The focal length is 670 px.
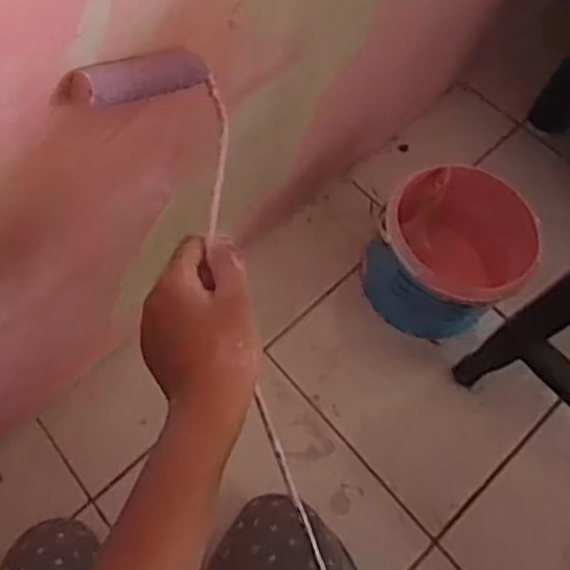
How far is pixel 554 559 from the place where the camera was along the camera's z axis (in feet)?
3.265

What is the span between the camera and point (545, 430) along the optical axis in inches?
40.78

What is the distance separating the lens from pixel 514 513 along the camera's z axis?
100.5 cm

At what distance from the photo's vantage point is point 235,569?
782 millimetres

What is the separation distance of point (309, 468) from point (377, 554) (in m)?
0.120

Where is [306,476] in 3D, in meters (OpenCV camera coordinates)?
(0.016, 0.235, 0.965)

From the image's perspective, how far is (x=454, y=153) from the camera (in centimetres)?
127.7

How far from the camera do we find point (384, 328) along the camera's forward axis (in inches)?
41.66

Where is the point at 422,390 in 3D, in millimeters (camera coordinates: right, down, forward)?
(178, 133, 1046)

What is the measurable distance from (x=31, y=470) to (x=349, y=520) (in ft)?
1.366

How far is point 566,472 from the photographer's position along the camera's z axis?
1026 mm

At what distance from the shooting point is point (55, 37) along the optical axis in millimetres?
365

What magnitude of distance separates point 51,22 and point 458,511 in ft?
2.783

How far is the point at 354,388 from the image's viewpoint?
103.2 centimetres

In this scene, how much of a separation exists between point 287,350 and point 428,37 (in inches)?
20.22

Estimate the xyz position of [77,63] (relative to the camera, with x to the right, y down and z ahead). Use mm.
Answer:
(-133, -142, 398)

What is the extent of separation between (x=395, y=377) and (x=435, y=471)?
124mm
